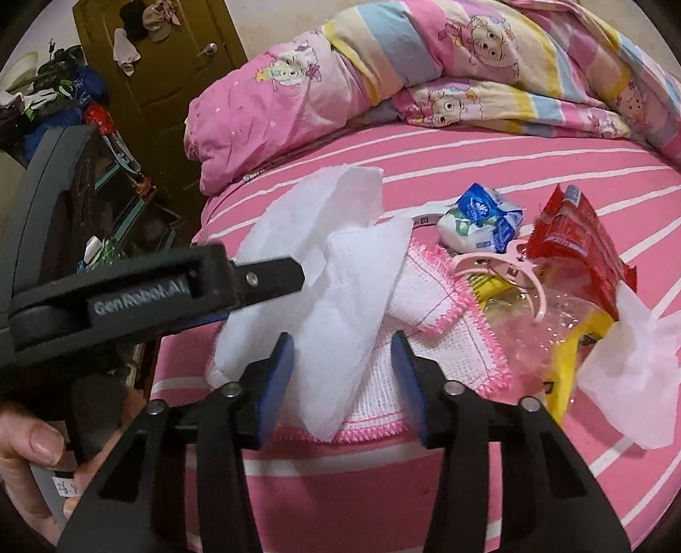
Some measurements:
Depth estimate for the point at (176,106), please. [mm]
1086mm

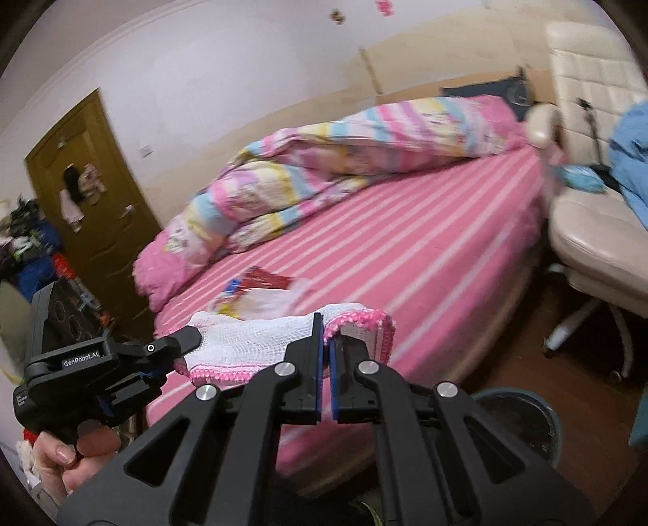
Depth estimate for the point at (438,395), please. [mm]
65mm

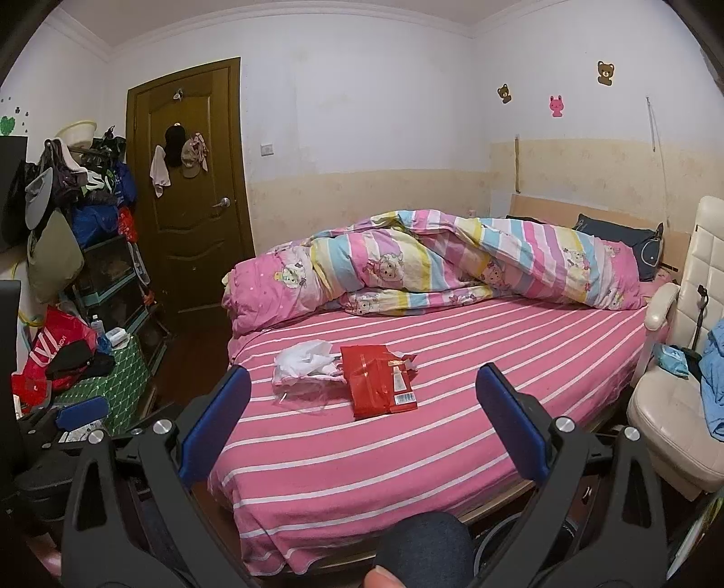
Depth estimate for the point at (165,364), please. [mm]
1520mm

